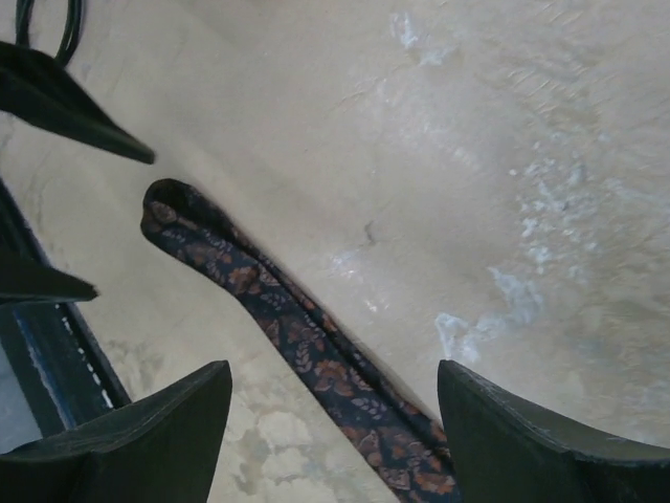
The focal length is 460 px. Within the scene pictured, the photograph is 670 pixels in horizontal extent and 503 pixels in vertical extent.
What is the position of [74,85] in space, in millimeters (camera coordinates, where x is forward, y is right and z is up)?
(249, -143, 91)

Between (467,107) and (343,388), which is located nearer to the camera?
(467,107)

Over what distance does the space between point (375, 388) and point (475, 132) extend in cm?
14.9

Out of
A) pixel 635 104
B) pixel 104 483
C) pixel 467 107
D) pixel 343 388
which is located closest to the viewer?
pixel 104 483

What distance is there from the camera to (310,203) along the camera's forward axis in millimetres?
290

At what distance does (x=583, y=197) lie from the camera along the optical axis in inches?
8.19

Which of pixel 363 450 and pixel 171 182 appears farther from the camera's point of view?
pixel 171 182

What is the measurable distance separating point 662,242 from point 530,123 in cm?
7.9

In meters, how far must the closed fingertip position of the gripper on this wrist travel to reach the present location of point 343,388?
0.121

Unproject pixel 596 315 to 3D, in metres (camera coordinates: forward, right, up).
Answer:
(0.205, 0.119, -0.029)

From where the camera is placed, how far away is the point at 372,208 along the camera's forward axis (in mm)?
266

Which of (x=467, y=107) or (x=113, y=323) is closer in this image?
(x=467, y=107)

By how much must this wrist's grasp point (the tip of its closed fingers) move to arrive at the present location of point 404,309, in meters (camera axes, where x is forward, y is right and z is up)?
(0.109, 0.041, 0.005)

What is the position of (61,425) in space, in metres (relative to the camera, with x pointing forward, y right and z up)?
(0.434, -0.265, -0.169)

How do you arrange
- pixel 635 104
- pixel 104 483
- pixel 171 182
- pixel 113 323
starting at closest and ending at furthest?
pixel 104 483 → pixel 635 104 → pixel 171 182 → pixel 113 323

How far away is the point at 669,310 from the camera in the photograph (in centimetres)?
19.0

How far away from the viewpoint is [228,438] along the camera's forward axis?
32.7cm

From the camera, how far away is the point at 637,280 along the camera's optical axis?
19.6cm

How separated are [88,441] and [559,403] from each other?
0.675 feet

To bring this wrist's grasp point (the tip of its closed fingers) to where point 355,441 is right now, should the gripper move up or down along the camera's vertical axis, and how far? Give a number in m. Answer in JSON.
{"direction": "down", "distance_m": 0.069}

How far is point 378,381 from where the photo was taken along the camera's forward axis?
255mm

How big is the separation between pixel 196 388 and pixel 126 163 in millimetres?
341

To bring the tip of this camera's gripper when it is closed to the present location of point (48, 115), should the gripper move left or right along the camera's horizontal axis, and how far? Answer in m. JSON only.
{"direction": "left", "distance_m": 0.134}

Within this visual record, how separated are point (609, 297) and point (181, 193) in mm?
282

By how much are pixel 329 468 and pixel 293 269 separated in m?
0.127

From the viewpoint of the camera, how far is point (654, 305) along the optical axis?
0.193 meters

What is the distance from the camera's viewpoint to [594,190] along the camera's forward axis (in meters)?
0.206
